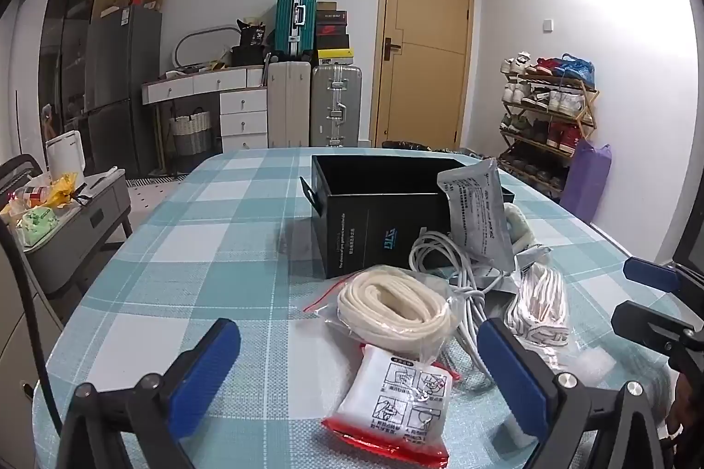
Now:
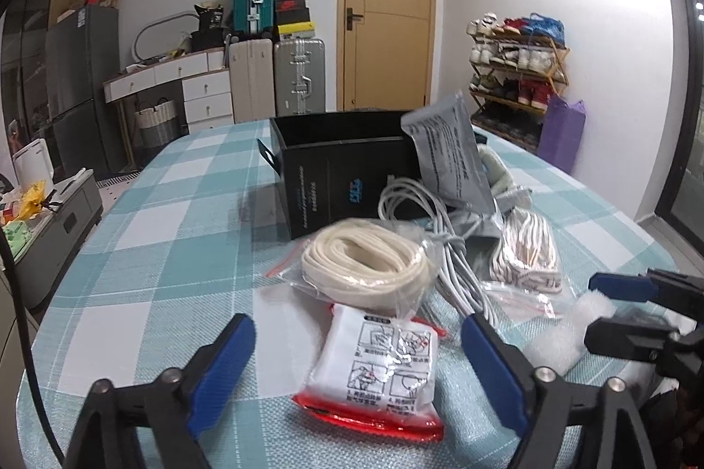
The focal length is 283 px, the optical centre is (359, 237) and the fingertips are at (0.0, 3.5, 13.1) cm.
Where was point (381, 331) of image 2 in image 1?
[404, 372]
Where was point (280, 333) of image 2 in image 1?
[311, 364]
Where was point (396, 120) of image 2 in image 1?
[432, 176]
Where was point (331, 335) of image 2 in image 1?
[361, 371]
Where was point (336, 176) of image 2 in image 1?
[374, 224]
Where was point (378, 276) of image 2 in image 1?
[407, 324]
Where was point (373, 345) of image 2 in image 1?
[397, 383]
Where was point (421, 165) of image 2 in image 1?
[452, 221]
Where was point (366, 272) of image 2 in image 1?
[396, 319]
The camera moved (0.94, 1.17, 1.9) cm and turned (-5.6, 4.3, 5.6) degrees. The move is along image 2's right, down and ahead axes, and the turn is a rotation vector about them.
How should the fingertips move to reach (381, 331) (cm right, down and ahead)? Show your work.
Same point in image 1: (404, 372)
Lens distortion: too large to triangulate
Depth ≈ 12.0 cm
Right of the camera = (x - centre x) × depth / focal length = (381 - 359) × 12.0 / 283 = 0.9 cm
Down from the camera = (y - centre y) × depth / focal length = (331 - 237) × 12.0 / 283 = 4.0 cm
From the fingertips = (right, down, depth) - fingertips = (0.9, 4.0, 12.0) - (0.0, 3.5, 13.1) = (0.9, 0.5, -1.1) cm
Between the fingers? yes
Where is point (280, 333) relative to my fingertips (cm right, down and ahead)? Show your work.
Same point in image 1: (311, 364)
Lens distortion: too large to triangulate
Depth ≈ 14.4 cm
Right of the camera ≈ -4.3 cm
Down from the camera ≈ 5.2 cm
From the fingertips = (right, down, depth) - fingertips = (-4.3, 5.2, 14.4) - (0.0, 3.5, 13.1) = (-4.3, 1.7, 1.3) cm
Between the fingers? no
